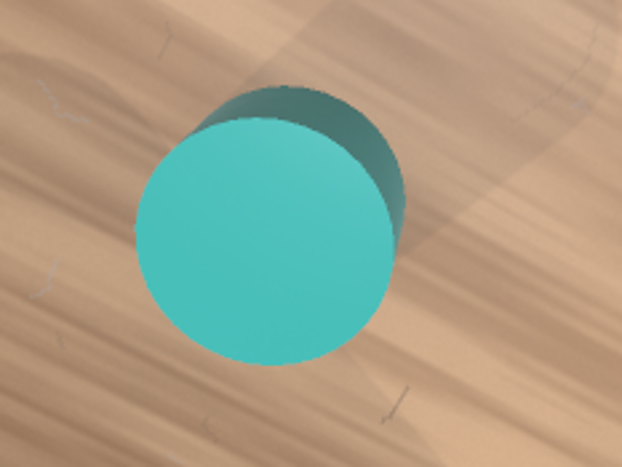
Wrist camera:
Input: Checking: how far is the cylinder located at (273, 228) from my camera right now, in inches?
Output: It's roughly 7 inches from the lens.
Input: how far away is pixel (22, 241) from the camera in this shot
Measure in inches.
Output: About 8 inches.
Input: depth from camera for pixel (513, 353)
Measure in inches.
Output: Approximately 8 inches.
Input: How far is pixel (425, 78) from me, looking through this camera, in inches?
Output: About 8 inches from the camera.
